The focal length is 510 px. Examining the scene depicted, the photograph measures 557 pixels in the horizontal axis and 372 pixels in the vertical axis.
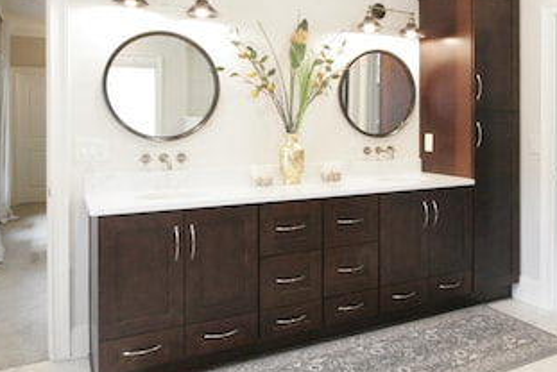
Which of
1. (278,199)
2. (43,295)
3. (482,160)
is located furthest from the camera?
(43,295)

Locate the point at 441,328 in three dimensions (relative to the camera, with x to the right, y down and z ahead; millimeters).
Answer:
(1043, 889, 3199)

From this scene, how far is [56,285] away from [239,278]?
1026 mm

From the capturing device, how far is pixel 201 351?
2865 millimetres

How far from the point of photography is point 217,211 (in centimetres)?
278

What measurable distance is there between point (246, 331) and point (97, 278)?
0.80 metres

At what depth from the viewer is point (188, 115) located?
3.26m

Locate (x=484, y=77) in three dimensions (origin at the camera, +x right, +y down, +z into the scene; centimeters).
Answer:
(145, -76, 330)

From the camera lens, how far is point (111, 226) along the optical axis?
2625mm

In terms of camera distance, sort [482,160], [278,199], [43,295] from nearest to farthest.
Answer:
[278,199] < [482,160] < [43,295]

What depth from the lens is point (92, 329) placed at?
293cm

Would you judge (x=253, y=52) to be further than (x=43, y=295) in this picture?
No

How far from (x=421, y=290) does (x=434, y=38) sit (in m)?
1.83

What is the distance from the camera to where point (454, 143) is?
348 centimetres

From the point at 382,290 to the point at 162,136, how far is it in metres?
1.64

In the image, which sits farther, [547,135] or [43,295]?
[43,295]

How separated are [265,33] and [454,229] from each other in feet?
6.03

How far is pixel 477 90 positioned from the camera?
10.8ft

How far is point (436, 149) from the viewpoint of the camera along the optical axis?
3687 millimetres

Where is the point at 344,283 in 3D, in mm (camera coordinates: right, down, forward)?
(416, 567, 3093)

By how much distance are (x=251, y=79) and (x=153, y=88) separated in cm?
59

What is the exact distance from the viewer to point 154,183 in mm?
3212
